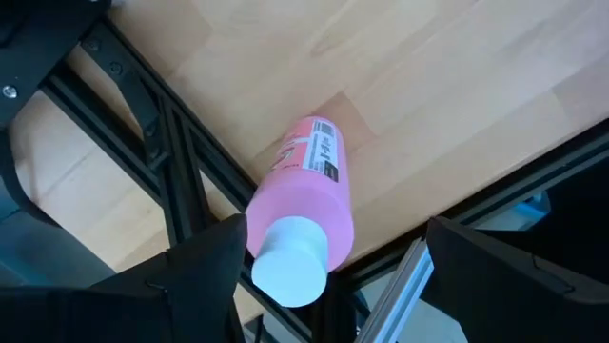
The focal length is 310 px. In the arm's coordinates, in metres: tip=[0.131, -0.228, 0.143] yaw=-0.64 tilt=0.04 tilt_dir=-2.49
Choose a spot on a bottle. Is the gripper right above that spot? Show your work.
Bottle: pixel (306, 211)
Spot straight below the gripper: (332, 204)
Error right in the picture ≈ -0.011 m
Error up in the picture ≈ -0.002 m
Picture right, in the arm's axes = (cos(yaw), sin(yaw)) = (cos(-0.64), sin(-0.64)) = (0.802, -0.597)
Picture up, in the arm's axes = (-sin(yaw), cos(yaw)) = (0.597, 0.802)
Move = error right × picture right + error up × picture up = -0.011 × (0.802, -0.597) + (-0.002) × (0.597, 0.802) = (-0.010, 0.005) m
Goal = tip + move = (0.131, -0.228) + (-0.010, 0.005) = (0.121, -0.223) m
Distance to move = √((-0.010)² + 0.005²) = 0.011 m
Lined up (within 0.02 m)? 0.011 < 0.02, so yes
